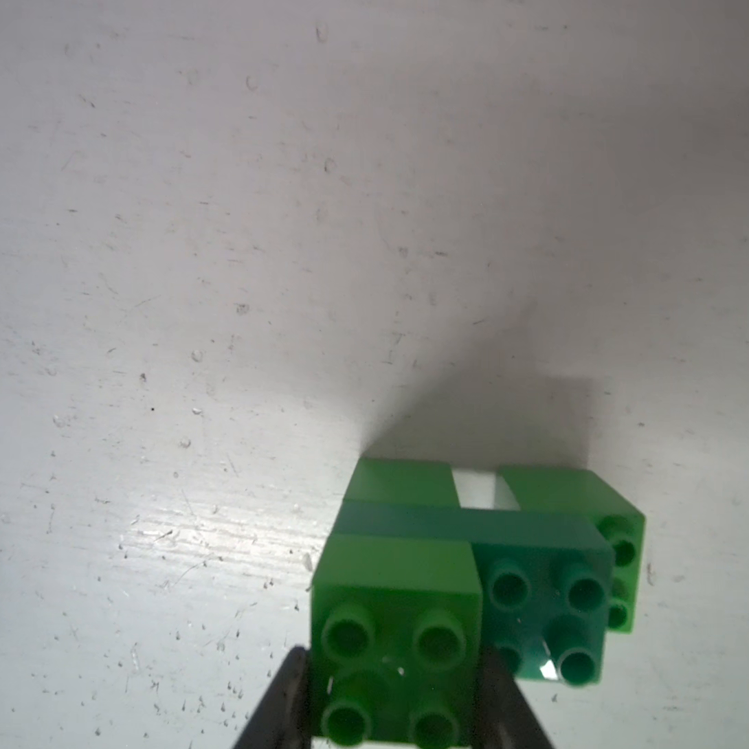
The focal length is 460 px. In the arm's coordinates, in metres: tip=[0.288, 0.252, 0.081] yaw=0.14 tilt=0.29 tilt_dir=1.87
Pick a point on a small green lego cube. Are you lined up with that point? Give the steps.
Small green lego cube: pixel (397, 591)
Spot straight below the gripper: (394, 668)
Error right in the image ~ 0.001 m
Error up in the image ~ 0.020 m
Image right, in the arm's axes = (cos(yaw), sin(yaw)) = (cos(0.14), sin(0.14)) = (0.990, 0.140)
Image up, in the arm's axes = (-sin(yaw), cos(yaw)) = (-0.140, 0.990)
Move = error right * image right + error up * image up = 0.001 * (0.990, 0.140) + 0.020 * (-0.140, 0.990) = (-0.002, 0.020) m
Target = tip + move = (0.288, 0.252) + (-0.002, 0.020) = (0.286, 0.272) m
Length of the move = sqrt((-0.002)**2 + 0.020**2) = 0.02010 m
Lined up (within 0.02 m)? 0.02010 >= 0.02, so no
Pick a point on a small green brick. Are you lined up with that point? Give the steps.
Small green brick: pixel (402, 473)
Spot straight below the gripper: (394, 668)
Error right in the image ~ 0.000 m
Error up in the image ~ 0.020 m
Image right, in the arm's axes = (cos(yaw), sin(yaw)) = (cos(0.14), sin(0.14)) = (0.990, 0.140)
Image up, in the arm's axes = (-sin(yaw), cos(yaw)) = (-0.140, 0.990)
Move = error right * image right + error up * image up = 0.000 * (0.990, 0.140) + 0.020 * (-0.140, 0.990) = (-0.003, 0.020) m
Target = tip + move = (0.288, 0.252) + (-0.003, 0.020) = (0.285, 0.272) m
Length of the move = sqrt((-0.003)**2 + 0.020**2) = 0.02022 m
Lined up (within 0.02 m)? 0.02022 >= 0.02, so no
